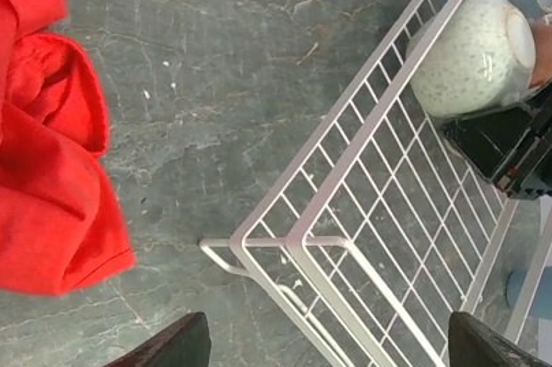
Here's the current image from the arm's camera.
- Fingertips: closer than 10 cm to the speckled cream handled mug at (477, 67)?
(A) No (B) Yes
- (A)
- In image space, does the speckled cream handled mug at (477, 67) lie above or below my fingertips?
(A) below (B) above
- (B)
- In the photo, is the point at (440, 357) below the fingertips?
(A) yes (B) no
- (A)
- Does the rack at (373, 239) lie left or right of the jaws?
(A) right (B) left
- (A)
